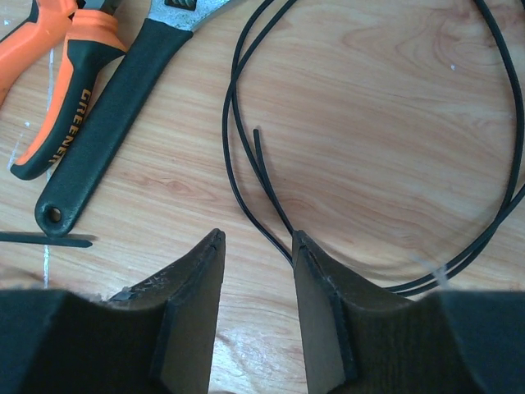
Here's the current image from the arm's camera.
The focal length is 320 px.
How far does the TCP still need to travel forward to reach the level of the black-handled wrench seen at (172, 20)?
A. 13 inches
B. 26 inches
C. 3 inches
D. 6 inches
C
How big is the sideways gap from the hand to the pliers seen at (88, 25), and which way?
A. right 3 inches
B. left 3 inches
B
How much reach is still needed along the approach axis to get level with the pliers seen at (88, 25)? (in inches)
3 inches
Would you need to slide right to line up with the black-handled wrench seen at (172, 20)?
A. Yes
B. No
B
